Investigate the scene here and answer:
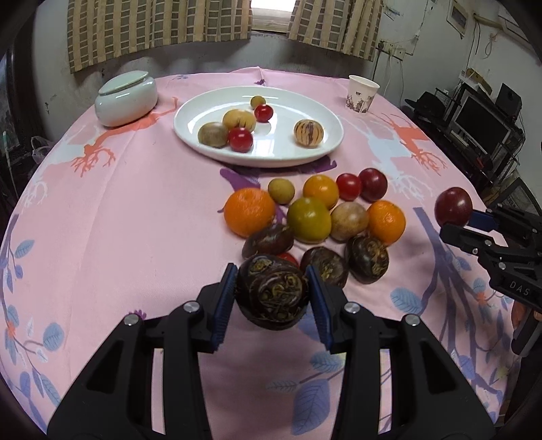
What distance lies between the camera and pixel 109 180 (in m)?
0.205

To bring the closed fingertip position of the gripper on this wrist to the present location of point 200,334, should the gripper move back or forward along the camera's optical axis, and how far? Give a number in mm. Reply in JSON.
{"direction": "back", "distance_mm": 66}

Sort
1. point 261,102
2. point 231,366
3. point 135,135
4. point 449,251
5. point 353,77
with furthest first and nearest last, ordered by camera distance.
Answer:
point 353,77
point 261,102
point 135,135
point 449,251
point 231,366

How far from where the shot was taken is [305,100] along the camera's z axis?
1.154 feet

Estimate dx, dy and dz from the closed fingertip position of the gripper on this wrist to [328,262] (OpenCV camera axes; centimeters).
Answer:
(4.5, 0.3, 2.6)

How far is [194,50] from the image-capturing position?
0.702 m

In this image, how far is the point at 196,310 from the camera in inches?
2.85

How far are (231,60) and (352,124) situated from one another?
78.9cm

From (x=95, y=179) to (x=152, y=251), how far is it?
155 mm

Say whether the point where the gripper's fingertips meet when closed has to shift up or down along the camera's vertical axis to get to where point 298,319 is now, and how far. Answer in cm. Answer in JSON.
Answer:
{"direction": "down", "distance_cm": 2.1}

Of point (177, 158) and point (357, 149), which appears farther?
point (357, 149)

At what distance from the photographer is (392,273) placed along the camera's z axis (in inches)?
7.10

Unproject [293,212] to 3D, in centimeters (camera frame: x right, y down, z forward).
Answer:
(1.9, -0.2, 17.8)

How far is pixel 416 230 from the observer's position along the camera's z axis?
221 millimetres

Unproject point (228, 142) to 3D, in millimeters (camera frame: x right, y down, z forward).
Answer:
(-57, -96, 260)

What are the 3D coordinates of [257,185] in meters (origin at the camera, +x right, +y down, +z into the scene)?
(-0.015, -0.032, 0.231)

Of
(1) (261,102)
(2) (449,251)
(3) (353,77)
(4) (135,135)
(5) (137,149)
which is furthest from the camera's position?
(3) (353,77)

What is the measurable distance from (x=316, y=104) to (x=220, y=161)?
0.747ft

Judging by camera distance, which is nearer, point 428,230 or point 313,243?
point 313,243

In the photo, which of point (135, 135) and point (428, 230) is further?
point (135, 135)

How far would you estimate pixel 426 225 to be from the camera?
22.9 centimetres

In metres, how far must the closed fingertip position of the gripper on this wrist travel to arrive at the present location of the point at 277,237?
0.029

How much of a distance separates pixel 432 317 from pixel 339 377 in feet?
0.400

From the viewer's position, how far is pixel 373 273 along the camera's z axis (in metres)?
0.158

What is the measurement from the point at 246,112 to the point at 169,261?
213 millimetres

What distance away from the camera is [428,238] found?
215 mm

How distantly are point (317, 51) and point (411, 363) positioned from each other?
3.896 feet
